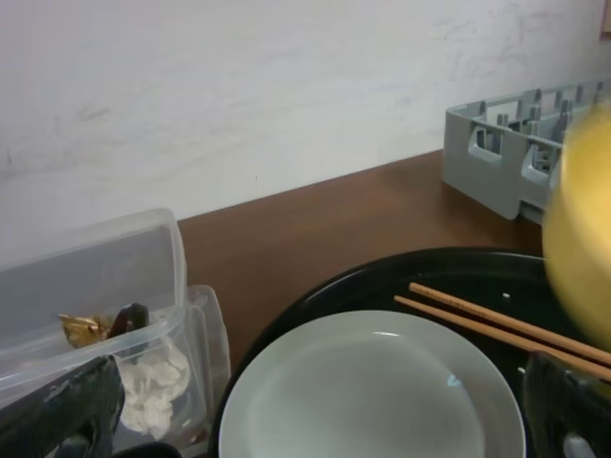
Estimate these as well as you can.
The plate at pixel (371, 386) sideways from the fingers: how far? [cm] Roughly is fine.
Right 3 cm.

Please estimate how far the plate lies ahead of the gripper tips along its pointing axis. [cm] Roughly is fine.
15 cm.

